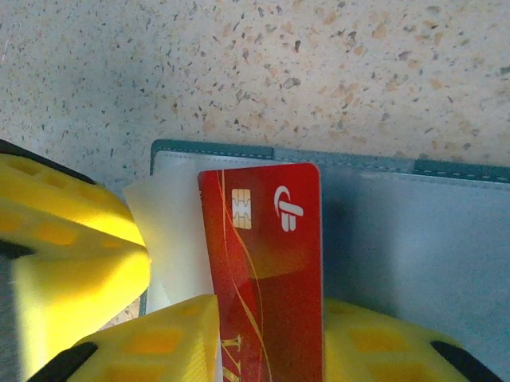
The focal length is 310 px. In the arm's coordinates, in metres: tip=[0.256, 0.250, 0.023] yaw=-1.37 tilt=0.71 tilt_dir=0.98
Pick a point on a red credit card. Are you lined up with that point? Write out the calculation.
Red credit card: at (260, 211)
Where the gripper would land if it went straight down: (260, 309)
Error right in the image ≈ 0.008 m
Error up in the image ≈ 0.030 m
Image right, in the arm's axes = (cos(yaw), sin(yaw)) = (cos(-1.37), sin(-1.37)) = (0.199, -0.980)
Image up, in the arm's axes = (-sin(yaw), cos(yaw)) = (0.980, 0.199)
Move = error right · image right + error up · image up = 0.008 · (0.199, -0.980) + 0.030 · (0.980, 0.199) = (0.031, -0.002) m
New position = tip + move = (0.256, 0.250) + (0.031, -0.002) = (0.287, 0.248) m
Distance to move = √(0.031² + (-0.002)²) = 0.031 m
Lined up (within 0.02 m)? 0.031 ≥ 0.02, so no
